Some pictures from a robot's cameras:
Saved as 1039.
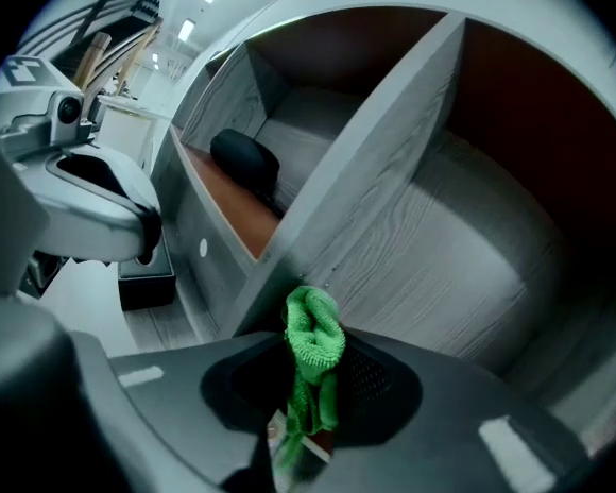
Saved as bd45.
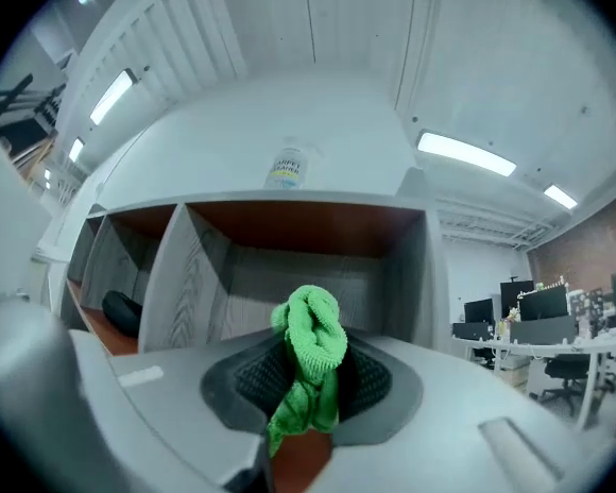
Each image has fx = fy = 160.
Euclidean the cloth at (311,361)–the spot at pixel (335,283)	6.9 in
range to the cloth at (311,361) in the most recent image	2.6 in
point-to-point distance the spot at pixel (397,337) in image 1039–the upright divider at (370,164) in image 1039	7.3 in
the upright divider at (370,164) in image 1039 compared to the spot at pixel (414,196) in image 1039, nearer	The upright divider at (370,164) in image 1039
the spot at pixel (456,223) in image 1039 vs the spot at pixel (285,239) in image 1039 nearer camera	The spot at pixel (285,239) in image 1039
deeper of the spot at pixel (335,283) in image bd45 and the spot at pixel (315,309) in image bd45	The spot at pixel (335,283) in image bd45
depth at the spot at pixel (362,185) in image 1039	3.2 in
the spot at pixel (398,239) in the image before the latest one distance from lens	6.4 in
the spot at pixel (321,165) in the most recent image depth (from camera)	13.2 in
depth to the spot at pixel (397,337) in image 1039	6.2 in
